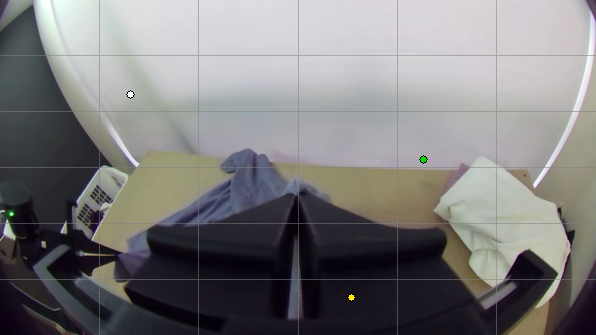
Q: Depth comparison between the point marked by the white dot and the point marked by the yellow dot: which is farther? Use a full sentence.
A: Between the point marked by the white dot and the point marked by the yellow dot, the greater distance from the camera belongs to the point marked by the white dot.
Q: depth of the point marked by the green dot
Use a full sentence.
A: The distance from the camera to the point marked by the green dot is 0.476 meters.
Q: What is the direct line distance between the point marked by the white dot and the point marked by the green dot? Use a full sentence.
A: The estimated distance from the point marked by the green dot to the point marked by the white dot is 0.963 meters.
